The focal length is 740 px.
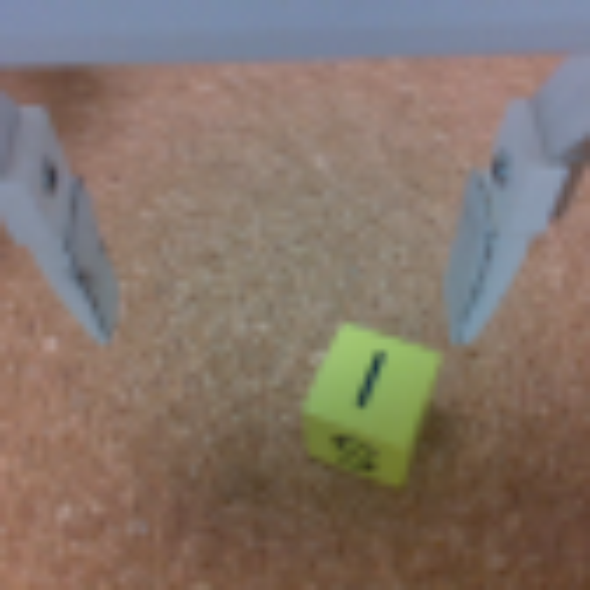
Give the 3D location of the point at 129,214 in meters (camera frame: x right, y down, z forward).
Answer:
(-0.074, -0.035, 0.318)

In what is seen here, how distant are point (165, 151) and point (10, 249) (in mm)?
80

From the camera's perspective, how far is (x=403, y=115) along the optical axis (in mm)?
340

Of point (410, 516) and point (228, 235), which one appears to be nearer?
point (410, 516)

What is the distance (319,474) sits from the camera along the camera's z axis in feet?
0.820

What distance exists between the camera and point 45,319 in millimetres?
290

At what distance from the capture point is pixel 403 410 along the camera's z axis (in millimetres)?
222

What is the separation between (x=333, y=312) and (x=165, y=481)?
0.088 meters

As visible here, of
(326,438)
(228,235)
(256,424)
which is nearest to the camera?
(326,438)

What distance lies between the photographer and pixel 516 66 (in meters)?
0.351

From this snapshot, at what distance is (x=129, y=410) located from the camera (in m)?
0.267

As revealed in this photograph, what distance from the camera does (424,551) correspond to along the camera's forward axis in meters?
0.234

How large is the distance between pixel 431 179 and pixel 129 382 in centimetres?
15.2

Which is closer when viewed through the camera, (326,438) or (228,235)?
(326,438)

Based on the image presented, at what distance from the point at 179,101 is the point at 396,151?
108 mm

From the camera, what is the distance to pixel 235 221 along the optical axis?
312 mm

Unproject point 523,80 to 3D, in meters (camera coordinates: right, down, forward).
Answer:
(0.103, -0.100, 0.346)

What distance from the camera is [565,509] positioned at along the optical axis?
0.238 meters

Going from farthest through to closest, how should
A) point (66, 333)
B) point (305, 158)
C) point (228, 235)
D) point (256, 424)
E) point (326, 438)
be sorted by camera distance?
point (305, 158) → point (228, 235) → point (66, 333) → point (256, 424) → point (326, 438)

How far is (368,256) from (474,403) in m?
0.074

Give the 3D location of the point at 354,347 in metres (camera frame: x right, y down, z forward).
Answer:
(0.017, 0.016, 0.235)

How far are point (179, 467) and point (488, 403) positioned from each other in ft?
0.359
